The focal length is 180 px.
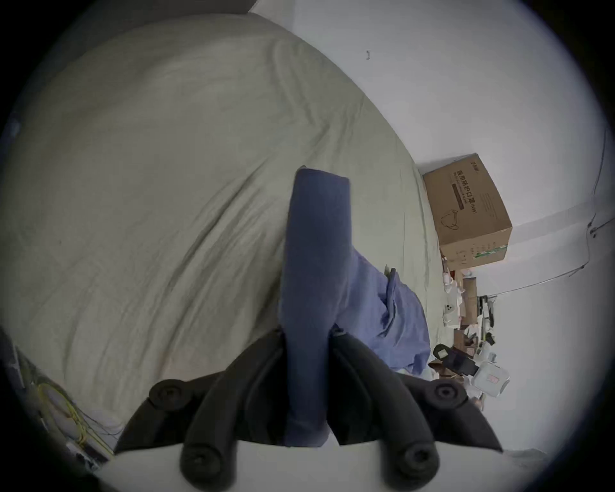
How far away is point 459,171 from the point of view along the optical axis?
0.90 m

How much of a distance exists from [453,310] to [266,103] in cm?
112.5

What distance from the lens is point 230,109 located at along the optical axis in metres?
0.17

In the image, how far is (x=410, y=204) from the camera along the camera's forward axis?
0.57 meters

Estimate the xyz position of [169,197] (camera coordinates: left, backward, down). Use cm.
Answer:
(11.6, -12.1, -4.2)

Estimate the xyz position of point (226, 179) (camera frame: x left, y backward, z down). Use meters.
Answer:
(0.079, -0.159, -0.066)

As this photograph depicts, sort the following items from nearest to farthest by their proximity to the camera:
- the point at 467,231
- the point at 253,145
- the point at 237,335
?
the point at 237,335
the point at 253,145
the point at 467,231

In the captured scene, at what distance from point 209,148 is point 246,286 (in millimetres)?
142

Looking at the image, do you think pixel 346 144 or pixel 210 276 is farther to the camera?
pixel 346 144

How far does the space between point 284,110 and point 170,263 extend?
0.886 feet

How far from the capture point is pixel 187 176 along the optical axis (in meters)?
0.13

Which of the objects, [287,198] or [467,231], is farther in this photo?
[467,231]

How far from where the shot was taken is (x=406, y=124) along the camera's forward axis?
32.51 inches

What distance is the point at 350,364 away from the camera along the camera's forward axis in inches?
2.52

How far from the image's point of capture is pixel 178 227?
123mm

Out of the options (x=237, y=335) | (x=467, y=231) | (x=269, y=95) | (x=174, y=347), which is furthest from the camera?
(x=467, y=231)

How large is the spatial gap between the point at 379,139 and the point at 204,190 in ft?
2.06

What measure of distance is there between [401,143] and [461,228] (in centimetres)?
62.4

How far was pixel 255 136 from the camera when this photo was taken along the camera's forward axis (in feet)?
0.63

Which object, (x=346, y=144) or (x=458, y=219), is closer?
(x=346, y=144)

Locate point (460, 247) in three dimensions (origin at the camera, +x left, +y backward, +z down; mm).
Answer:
(-918, -844, 1)

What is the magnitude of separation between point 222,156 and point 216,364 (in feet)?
0.64

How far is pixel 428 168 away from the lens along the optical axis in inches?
41.97
